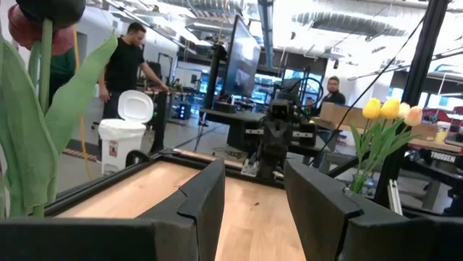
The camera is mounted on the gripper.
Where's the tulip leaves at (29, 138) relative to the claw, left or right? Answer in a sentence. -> Relative to the gripper, the tulip leaves at (29, 138) is on the left.
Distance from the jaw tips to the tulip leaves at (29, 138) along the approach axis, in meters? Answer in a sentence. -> The forward offset of the tulip leaves at (29, 138) from the gripper's fingertips along the tool axis is 0.016 m.
